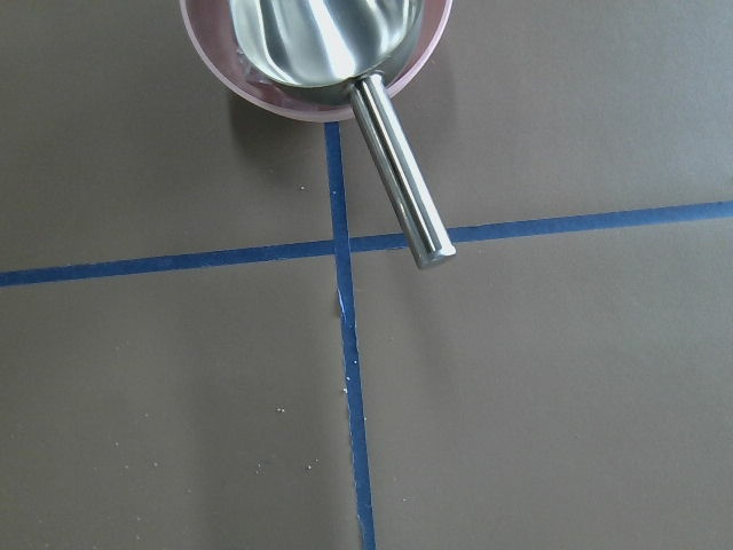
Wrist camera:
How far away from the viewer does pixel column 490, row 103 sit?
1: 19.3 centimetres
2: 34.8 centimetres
2: 34.8 centimetres
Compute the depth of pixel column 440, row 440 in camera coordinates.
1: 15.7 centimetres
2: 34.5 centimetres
2: 34.5 centimetres
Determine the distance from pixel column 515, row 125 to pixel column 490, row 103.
2.2 centimetres
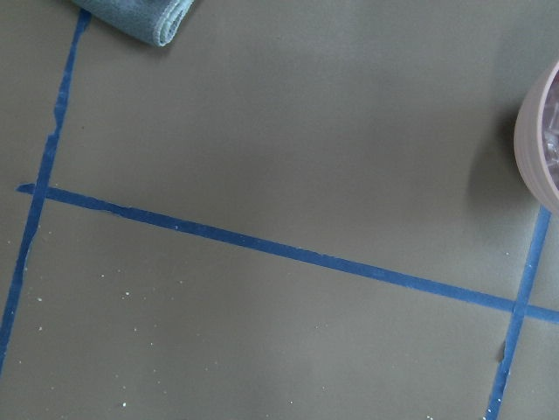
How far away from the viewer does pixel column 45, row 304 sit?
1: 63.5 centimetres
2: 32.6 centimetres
2: 32.6 centimetres
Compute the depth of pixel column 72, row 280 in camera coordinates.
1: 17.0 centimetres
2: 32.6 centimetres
2: 32.6 centimetres
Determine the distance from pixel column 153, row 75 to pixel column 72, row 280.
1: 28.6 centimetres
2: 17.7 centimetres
2: 17.7 centimetres
